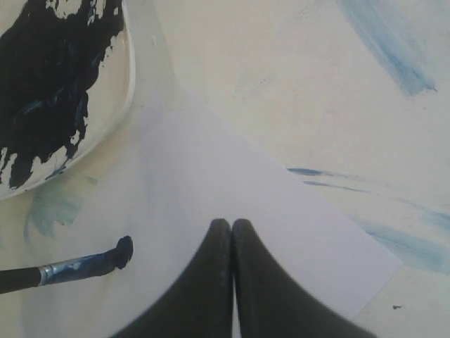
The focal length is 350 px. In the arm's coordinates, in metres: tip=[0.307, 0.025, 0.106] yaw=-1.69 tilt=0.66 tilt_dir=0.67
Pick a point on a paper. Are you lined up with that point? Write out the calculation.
Paper: pixel (186, 172)
Spot straight below the gripper: (301, 224)
Offset right in the image ≈ -0.081 m
Offset up in the image ≈ 0.031 m
Image right, in the arm's axes = (cos(yaw), sin(yaw)) = (cos(-1.69), sin(-1.69)) = (-0.119, -0.993)
Image up, in the arm's axes = (-sin(yaw), cos(yaw)) = (0.993, -0.119)
Move = offset right × image right + offset up × image up = -0.081 × (-0.119, -0.993) + 0.031 × (0.993, -0.119) = (0.040, 0.077) m
Goal = tip + move = (0.307, 0.025) + (0.040, 0.077) = (0.347, 0.102) m
Distance to move = √(0.040² + 0.077²) = 0.087 m
Lined up (within 0.02 m)? 0.087 ≥ 0.02, so no
